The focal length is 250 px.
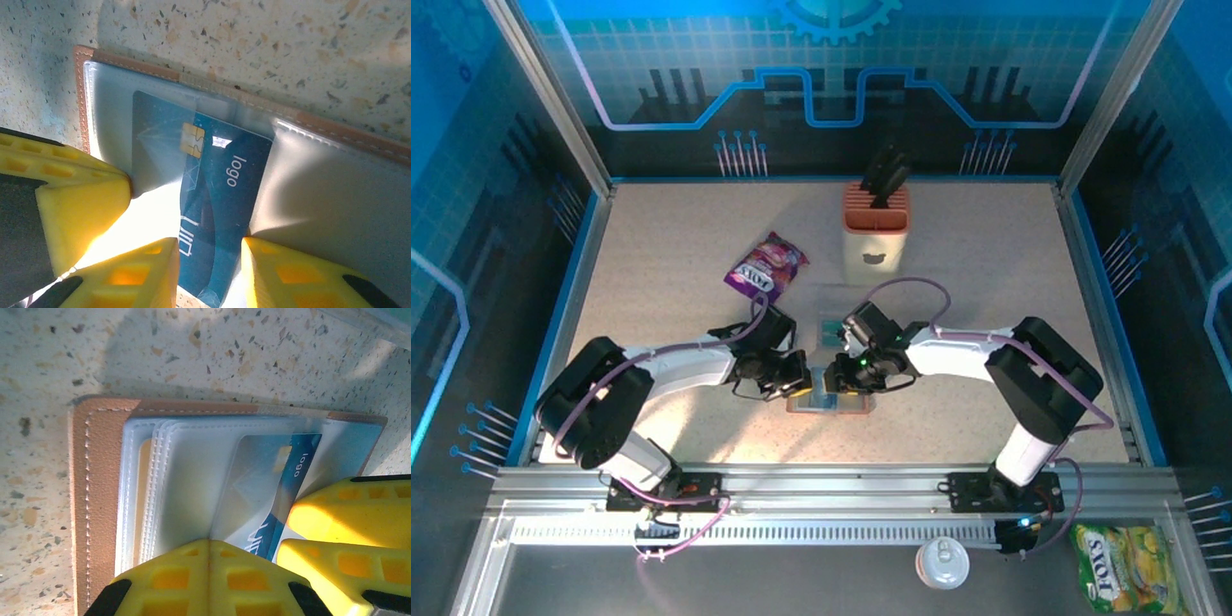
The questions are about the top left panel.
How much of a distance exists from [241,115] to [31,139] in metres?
0.09

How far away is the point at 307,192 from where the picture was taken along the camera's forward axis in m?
0.07

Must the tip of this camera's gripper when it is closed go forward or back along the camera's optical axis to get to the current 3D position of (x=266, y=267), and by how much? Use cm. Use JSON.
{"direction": "back", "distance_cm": 2.6}

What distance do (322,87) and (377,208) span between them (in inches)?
1.34

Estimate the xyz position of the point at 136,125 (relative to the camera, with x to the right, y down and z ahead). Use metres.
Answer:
(-0.028, -0.012, 0.102)

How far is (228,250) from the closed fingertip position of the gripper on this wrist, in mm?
7

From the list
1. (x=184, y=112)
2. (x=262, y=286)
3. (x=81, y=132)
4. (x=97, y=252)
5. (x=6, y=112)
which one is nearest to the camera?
(x=262, y=286)

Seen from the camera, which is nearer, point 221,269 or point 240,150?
point 240,150

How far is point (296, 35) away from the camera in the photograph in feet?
0.21

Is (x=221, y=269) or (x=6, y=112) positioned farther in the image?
(x=6, y=112)

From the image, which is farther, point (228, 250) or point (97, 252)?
point (97, 252)

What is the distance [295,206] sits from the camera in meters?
0.08

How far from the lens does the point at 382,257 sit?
66mm

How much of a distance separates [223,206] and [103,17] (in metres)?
0.09

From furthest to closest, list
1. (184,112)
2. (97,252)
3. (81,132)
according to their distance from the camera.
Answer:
(97,252), (81,132), (184,112)

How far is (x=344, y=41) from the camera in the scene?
5.9cm

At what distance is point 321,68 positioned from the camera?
0.207 ft

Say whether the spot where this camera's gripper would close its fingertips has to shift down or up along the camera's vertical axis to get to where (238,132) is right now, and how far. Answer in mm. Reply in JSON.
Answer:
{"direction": "up", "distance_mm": 42}

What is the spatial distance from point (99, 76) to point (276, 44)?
0.08 metres

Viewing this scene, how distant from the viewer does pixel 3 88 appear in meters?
0.19

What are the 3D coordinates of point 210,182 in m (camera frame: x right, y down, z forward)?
(0.002, 0.009, 0.087)

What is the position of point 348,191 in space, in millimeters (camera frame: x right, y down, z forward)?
(38, 9, 66)

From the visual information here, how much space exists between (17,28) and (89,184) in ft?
0.42

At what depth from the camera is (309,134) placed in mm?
67

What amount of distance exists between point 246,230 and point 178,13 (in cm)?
7.7

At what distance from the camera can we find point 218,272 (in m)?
0.10

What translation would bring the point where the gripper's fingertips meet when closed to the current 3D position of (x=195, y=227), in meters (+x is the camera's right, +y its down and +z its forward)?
(-0.006, -0.007, 0.006)
